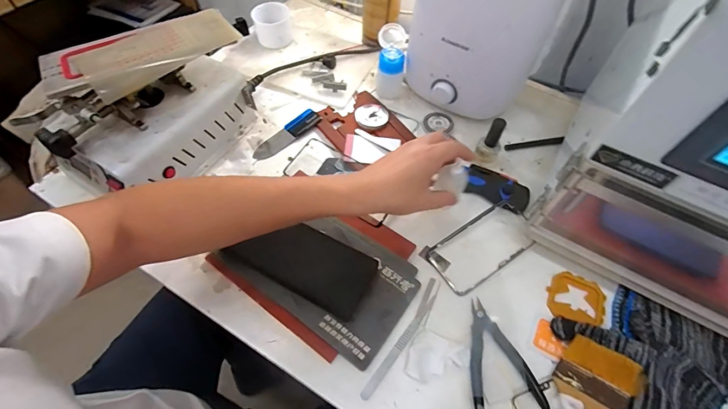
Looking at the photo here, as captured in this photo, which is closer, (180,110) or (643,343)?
(643,343)

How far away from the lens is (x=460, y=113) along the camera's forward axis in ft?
1.859

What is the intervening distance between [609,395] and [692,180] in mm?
214

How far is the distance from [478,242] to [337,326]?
0.206 meters

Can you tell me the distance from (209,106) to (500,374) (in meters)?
0.472

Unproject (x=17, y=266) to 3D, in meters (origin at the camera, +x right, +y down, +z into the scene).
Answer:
(-0.235, 0.042, 0.248)

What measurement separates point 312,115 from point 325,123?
0.026m

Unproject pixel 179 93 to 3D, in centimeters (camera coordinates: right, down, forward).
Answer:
(-24.5, -14.8, 48.6)

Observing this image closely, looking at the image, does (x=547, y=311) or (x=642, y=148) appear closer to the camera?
(x=642, y=148)

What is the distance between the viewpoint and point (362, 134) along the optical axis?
1.792 feet

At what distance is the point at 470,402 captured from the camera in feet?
1.189

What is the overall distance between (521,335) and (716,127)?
0.261 m

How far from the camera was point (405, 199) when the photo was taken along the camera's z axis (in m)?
0.374

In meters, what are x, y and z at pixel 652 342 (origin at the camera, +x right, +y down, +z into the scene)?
(0.298, 0.143, 0.378)

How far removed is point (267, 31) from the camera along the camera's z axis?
649 mm

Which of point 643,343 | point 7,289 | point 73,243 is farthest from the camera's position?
point 643,343

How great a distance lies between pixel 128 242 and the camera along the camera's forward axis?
1.059 ft

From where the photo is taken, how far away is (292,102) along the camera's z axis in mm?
602

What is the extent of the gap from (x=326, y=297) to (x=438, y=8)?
1.277 ft

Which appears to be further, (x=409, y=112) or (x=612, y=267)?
(x=409, y=112)

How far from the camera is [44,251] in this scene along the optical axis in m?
0.260

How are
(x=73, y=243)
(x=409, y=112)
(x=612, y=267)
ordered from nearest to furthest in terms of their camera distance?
(x=73, y=243) → (x=612, y=267) → (x=409, y=112)

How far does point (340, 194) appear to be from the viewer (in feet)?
1.184
